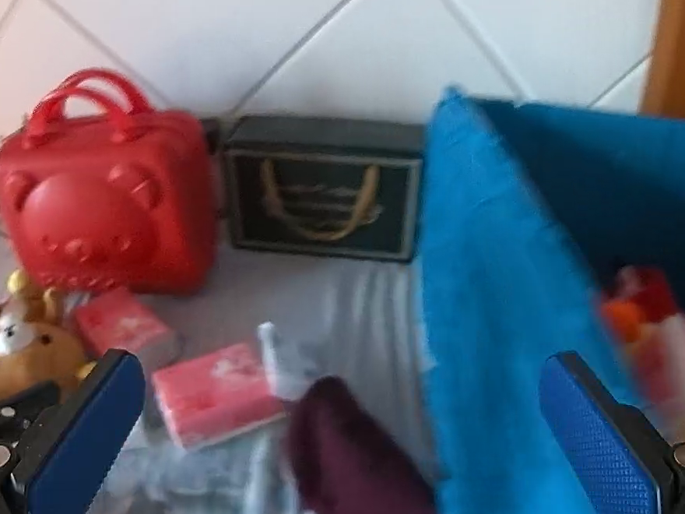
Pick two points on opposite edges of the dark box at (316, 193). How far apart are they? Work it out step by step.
Actual size ≈ 19.8 cm
Edge pixels: (313, 255), (321, 117)
Size in the image = sqrt((321 - 313)^2 + (255 - 117)^2) = 138 px
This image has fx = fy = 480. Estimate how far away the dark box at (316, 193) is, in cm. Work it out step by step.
Depth = focal length * actual size / size in the image = 480 * 19.8 / 138 = 68.9 cm
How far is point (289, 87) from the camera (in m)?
0.713
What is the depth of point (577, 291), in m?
0.192
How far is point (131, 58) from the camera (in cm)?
66.7
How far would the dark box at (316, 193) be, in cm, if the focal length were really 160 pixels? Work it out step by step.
Depth = focal length * actual size / size in the image = 160 * 19.8 / 138 = 23.0 cm
